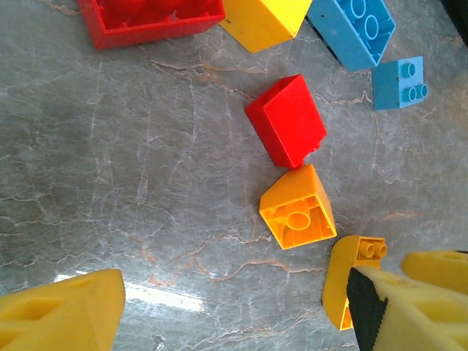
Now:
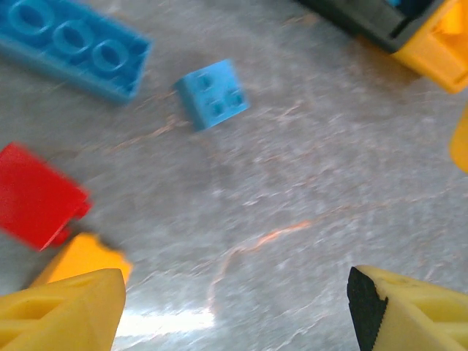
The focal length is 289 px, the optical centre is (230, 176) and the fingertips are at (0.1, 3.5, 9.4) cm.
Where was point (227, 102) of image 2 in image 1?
[417, 92]
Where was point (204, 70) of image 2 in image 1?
[410, 60]
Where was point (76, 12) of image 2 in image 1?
out of view
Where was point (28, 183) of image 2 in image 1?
[300, 110]
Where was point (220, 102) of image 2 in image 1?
[413, 90]
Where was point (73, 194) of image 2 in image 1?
[321, 130]
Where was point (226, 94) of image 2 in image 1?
[418, 85]
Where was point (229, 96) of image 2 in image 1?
[419, 88]
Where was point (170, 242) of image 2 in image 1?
[339, 195]
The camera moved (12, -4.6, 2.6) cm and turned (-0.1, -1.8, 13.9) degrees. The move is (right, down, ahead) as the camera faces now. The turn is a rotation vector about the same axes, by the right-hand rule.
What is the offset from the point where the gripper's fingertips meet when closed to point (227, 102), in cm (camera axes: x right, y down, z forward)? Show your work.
In image 1: (417, 92)
Lens distortion: small
Corrected for the turn = (417, 92) rotated by (0.1, 1.8, -13.9) degrees = (404, 45)
Shift in x = 404 - 227 = 177 px
Pixels from centre = 404 - 230 = 174 px
Depth = (focal length * move right - pixels from centre * move ahead) / shift = (289 * 12 - 174 * 2.6) / 177 = (3468 - 452.4) / 177 = 3015.6 / 177 = 17.0 cm
Right of the camera = (x - centre x) * depth / focal length = (227 - 230) * 17.0 / 289 = -0.2 cm
Down from the camera = (y - centre y) * depth / focal length = (102 - 176) * 17.0 / 289 = -4.4 cm
From the fingertips = (right, down, depth) - fingertips = (-0.2, -4.4, 17.0) - (0.1, 3.5, 9.4) = (-0.3, -7.9, 7.6) cm
Between the fingers? no
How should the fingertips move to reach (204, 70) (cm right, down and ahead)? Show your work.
In image 1: (410, 60)
Lens distortion: small
Corrected for the turn = (410, 60) rotated by (0.1, 1.8, -13.9) degrees = (389, 15)
Shift in x = 389 - 204 = 185 px
Pixels from centre = 389 - 230 = 159 px
Depth = (focal length * move right - pixels from centre * move ahead) / shift = (289 * 12 - 159 * 2.6) / 185 = (3468 - 413.4) / 185 = 3054.6 / 185 = 16.5 cm
Right of the camera = (x - centre x) * depth / focal length = (204 - 230) * 16.5 / 289 = -1.5 cm
Down from the camera = (y - centre y) * depth / focal length = (70 - 176) * 16.5 / 289 = -6.1 cm
From the fingertips = (right, down, depth) - fingertips = (-1.5, -6.1, 16.5) - (0.1, 3.5, 9.4) = (-1.6, -9.6, 7.1) cm
Between the fingers? no
